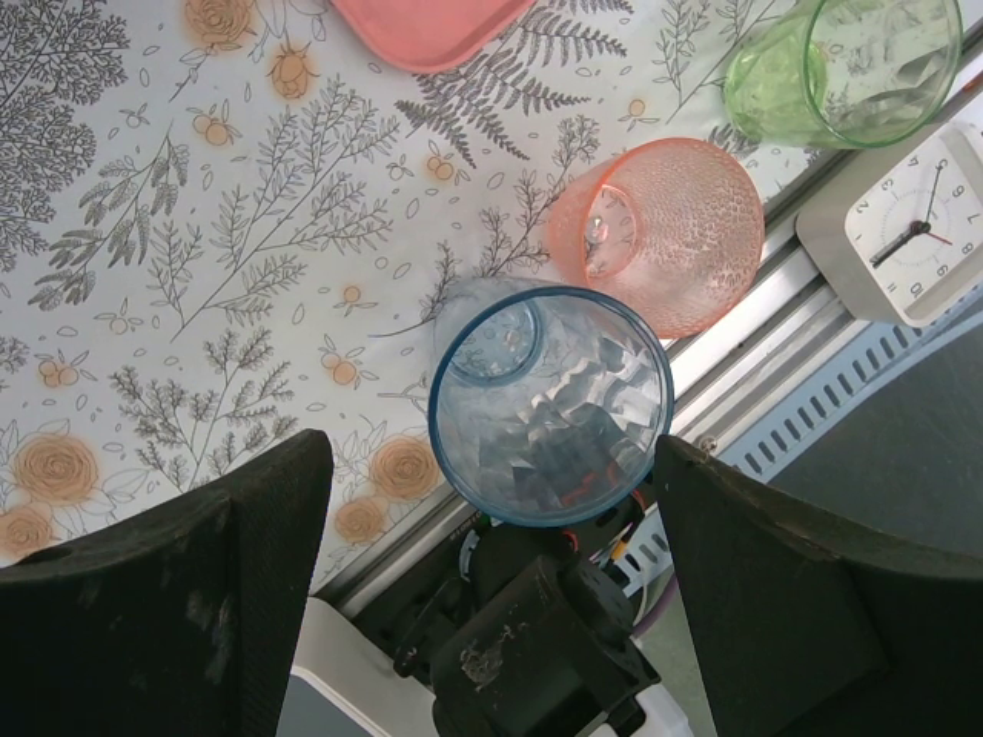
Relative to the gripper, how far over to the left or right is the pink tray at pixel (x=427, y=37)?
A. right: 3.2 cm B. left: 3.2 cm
B

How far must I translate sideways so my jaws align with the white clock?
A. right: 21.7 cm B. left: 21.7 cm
A

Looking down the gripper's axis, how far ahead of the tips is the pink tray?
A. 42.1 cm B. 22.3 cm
B

